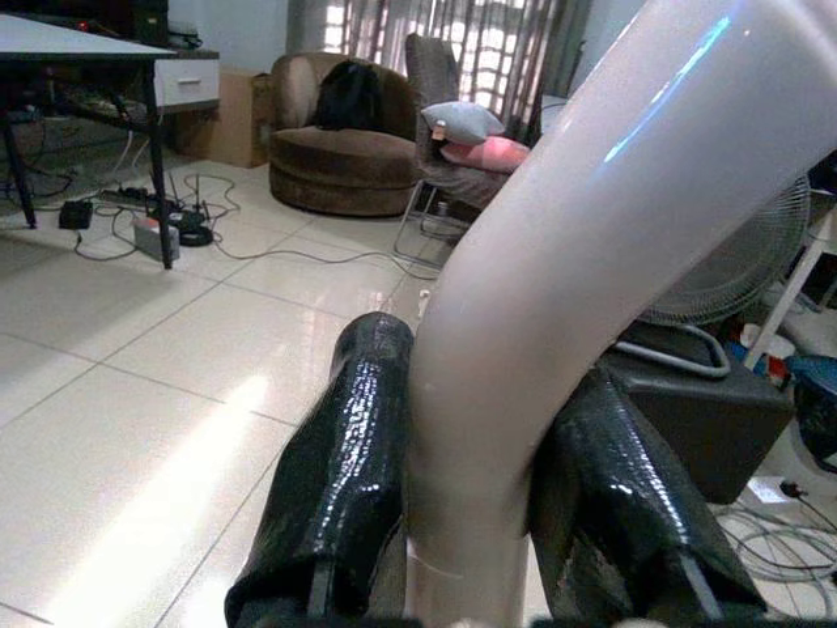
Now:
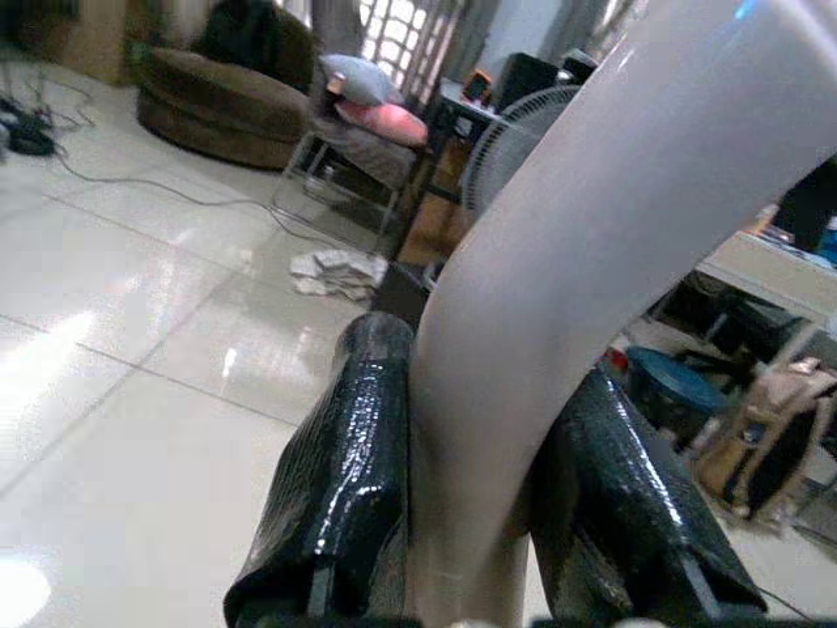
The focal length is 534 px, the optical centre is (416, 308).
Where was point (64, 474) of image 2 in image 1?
[252, 530]
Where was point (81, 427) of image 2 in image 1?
[260, 486]
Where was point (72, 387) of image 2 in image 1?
[249, 451]
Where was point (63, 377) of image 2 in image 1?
[241, 443]
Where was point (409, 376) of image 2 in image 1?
on the gripper
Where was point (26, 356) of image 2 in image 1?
[212, 427]
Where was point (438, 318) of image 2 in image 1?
on the gripper
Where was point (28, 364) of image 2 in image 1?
[214, 433]
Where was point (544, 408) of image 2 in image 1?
on the gripper
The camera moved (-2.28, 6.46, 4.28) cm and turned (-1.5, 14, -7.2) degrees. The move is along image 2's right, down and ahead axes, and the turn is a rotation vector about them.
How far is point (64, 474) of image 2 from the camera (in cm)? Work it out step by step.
Same point in image 1: (252, 530)
Lens distortion: small
With the camera's turn undone = (252, 530) rotated by (1.5, -14, 7.2) degrees = (67, 506)
Disparity in y = 506 - 474 = 32 px
Pixels from centre = 506 - 308 = 198 px
Depth = (focal length * move down - pixels from centre * move ahead) / disparity = (534 * 6.46 - 198 * 4.28) / 32 = (3449.64 - 847.44) / 32 = 2602.2 / 32 = 81.3 cm
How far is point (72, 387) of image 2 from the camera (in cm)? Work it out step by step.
Same point in image 1: (249, 451)
Lens distortion: small
With the camera's turn undone = (249, 451) rotated by (1.5, -14, 7.2) degrees = (74, 419)
Disparity in y = 419 - 387 = 32 px
Pixels from centre = 419 - 308 = 111 px
Depth = (focal length * move down - pixels from centre * move ahead) / disparity = (534 * 6.46 - 111 * 4.28) / 32 = (3449.64 - 475.08) / 32 = 2974.56 / 32 = 93.0 cm
